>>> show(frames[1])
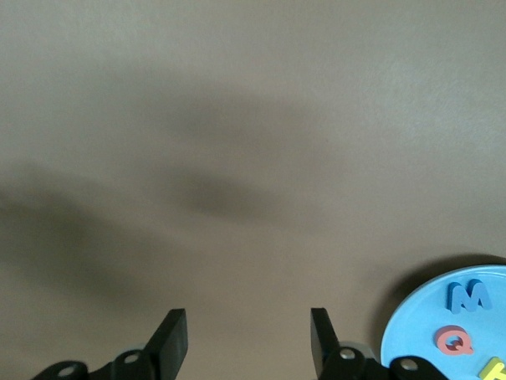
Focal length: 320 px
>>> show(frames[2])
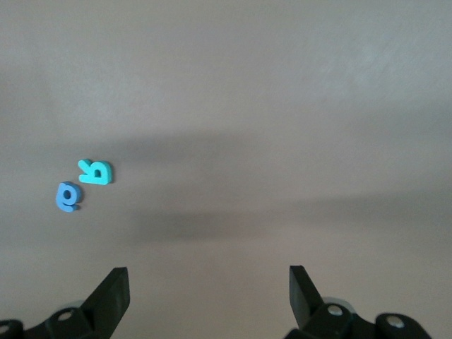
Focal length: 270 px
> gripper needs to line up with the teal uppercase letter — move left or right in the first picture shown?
Right.
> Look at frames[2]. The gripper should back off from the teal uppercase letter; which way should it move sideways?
Right.
